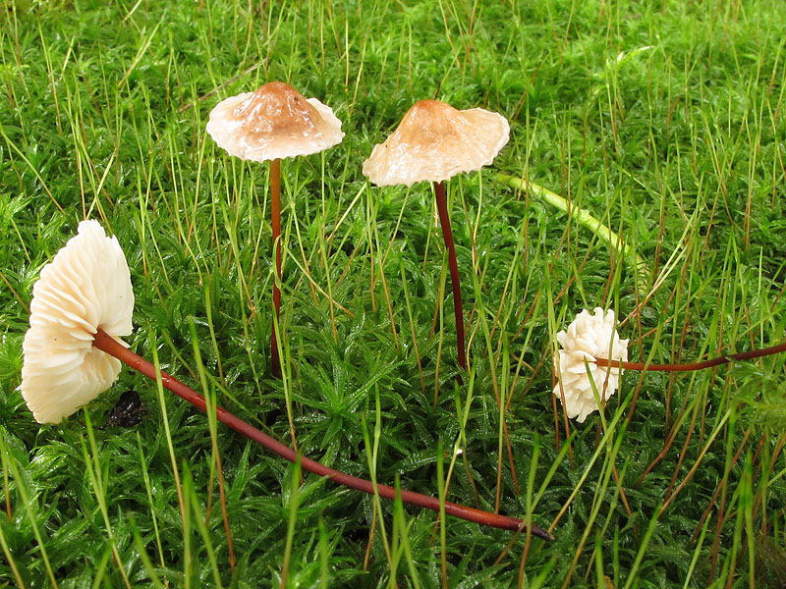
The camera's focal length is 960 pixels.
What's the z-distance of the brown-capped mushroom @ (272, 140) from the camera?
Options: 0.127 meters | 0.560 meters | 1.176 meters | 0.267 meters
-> 0.127 meters
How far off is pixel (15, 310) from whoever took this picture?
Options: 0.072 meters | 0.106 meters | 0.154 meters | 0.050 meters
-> 0.154 meters
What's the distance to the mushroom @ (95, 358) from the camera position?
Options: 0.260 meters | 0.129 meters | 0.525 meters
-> 0.129 meters
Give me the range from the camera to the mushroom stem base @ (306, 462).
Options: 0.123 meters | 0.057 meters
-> 0.123 meters
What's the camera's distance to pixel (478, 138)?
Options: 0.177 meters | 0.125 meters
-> 0.125 meters
